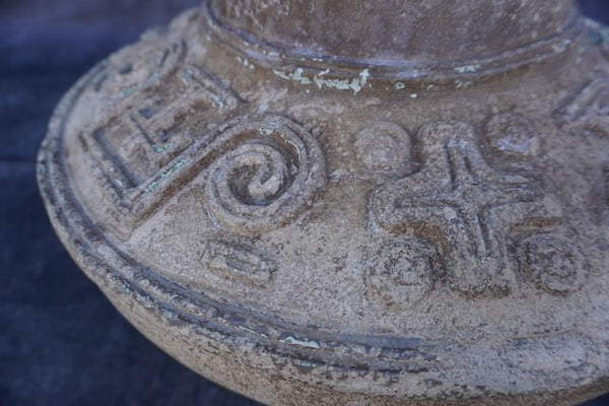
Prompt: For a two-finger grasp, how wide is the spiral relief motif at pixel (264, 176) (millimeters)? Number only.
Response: 54

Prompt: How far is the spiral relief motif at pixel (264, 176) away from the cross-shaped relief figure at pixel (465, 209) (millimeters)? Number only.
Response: 85

